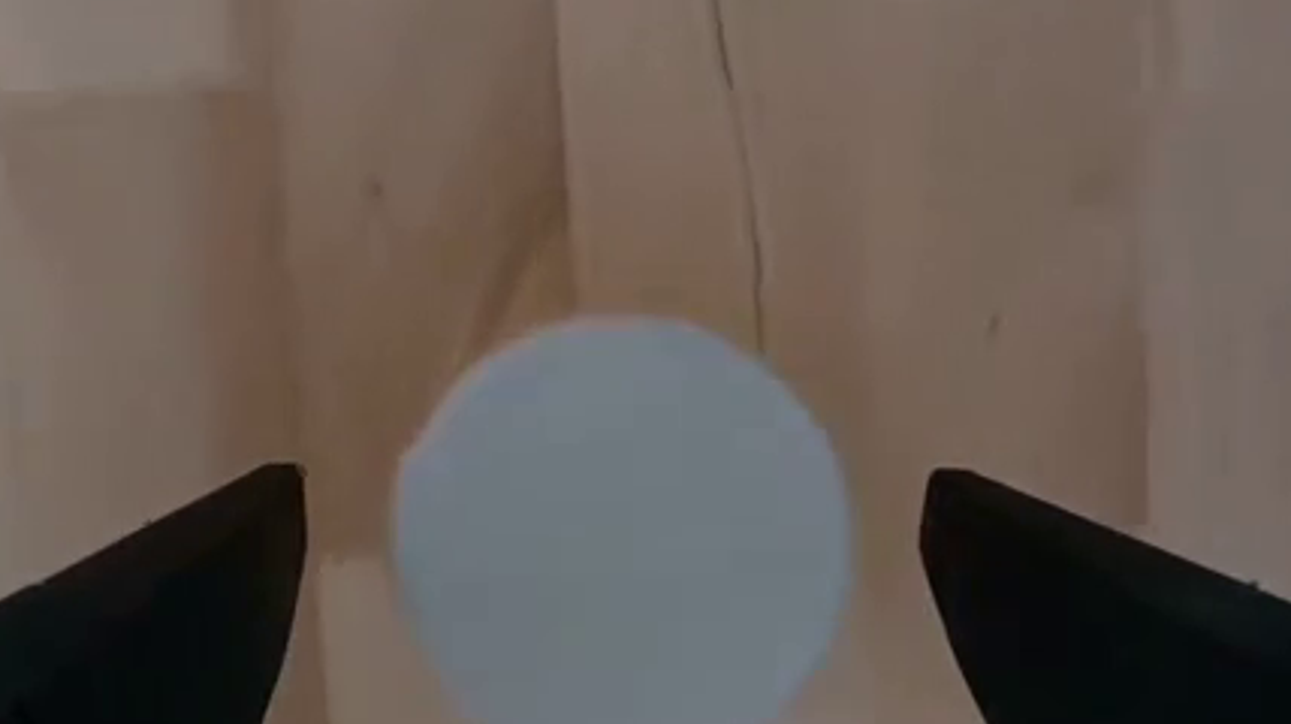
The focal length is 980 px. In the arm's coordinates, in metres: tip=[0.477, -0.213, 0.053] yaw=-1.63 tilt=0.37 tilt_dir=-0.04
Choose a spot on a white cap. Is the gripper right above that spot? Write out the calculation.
White cap: at (622, 628)
Going straight down, the gripper lands at: (633, 522)
Offset right in the image ≈ -0.002 m
Offset up in the image ≈ -0.009 m
Image right, in the arm's axes = (cos(yaw), sin(yaw)) = (cos(-1.63), sin(-1.63)) = (-0.059, -0.998)
Image up, in the arm's axes = (-sin(yaw), cos(yaw)) = (0.998, -0.059)
Move = offset right · image right + offset up · image up = -0.002 · (-0.059, -0.998) + (-0.009) · (0.998, -0.059) = (-0.009, 0.003) m
Target = tip + move = (0.477, -0.213) + (-0.009, 0.003) = (0.468, -0.210) m
Length of the move = √((-0.009)² + 0.003²) = 0.009 m
Lined up (within 0.02 m)? 0.009 < 0.02, so yes
